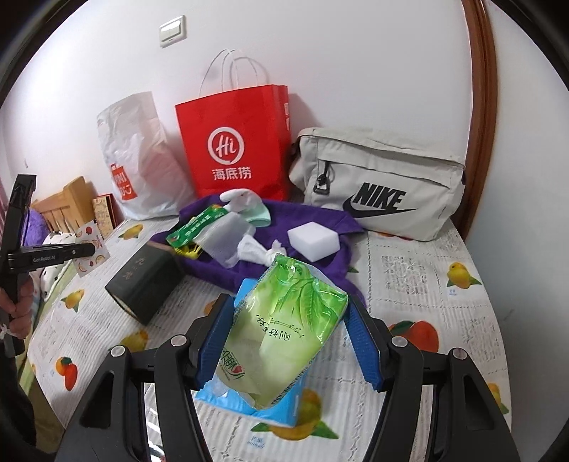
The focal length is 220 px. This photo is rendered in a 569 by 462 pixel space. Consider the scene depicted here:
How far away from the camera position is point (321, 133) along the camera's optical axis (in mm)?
357

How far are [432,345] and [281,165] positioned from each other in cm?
41.9

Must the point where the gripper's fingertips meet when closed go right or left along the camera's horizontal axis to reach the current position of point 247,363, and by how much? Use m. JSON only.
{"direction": "left", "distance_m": 0.021}

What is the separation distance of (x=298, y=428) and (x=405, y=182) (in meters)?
0.396

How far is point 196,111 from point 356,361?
1.701ft

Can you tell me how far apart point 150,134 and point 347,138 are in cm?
42.2

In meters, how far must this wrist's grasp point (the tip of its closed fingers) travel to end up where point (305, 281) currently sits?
0.023

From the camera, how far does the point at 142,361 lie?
0.198 feet

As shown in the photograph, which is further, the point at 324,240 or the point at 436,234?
the point at 436,234

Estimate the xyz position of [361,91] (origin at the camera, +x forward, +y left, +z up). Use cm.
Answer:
(39.6, -16.7, 34.6)

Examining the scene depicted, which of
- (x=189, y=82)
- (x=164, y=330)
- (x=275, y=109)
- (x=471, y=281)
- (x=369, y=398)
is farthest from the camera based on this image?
(x=189, y=82)

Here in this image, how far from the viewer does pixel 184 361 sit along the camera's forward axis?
0.064 meters

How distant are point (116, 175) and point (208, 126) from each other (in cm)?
26.9

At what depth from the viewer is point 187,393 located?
0.049m

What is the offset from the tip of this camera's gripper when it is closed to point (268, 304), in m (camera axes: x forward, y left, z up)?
(-0.021, 0.012, 0.005)

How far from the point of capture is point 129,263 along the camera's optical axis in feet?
0.926

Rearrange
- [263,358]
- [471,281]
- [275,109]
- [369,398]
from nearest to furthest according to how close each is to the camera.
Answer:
[263,358] < [369,398] < [471,281] < [275,109]

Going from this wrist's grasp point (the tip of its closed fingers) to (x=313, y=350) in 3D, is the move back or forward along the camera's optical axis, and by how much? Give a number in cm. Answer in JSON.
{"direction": "back", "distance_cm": 3.7}

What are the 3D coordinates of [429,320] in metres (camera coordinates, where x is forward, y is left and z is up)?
(0.245, -0.195, -0.109)

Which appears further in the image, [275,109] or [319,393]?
[275,109]

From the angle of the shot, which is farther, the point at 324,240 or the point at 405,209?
the point at 405,209

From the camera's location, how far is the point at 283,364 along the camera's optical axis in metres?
0.089

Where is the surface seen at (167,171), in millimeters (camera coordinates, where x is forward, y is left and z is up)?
(449, 292, 168)

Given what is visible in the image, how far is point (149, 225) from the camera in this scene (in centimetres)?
48.8

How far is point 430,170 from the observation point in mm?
326

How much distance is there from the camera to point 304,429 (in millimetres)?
161
